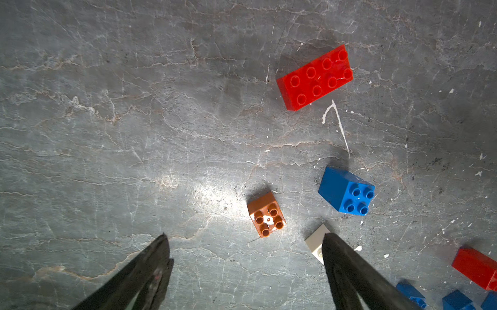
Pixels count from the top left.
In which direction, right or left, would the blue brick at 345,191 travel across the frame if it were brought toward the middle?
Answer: left
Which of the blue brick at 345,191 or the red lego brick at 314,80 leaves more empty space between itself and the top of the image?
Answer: the blue brick
